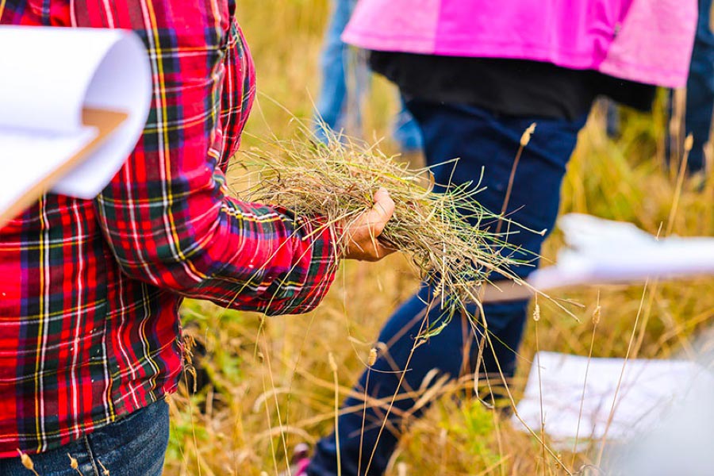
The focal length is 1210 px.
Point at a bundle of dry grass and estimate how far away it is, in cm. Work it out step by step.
Position in the image: (412, 216)
Opposite edges: (246, 151), (515, 278)
Span in pixels = √((515 − 246)² + (278 − 151)²) = 297 px
True span ≈ 42.0 cm
Distance = focal length × true span ÷ span in pixels = 1210 × 42.0 ÷ 297 = 171.1 cm
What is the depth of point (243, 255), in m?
1.443
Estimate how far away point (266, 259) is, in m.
1.473
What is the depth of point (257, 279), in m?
1.484
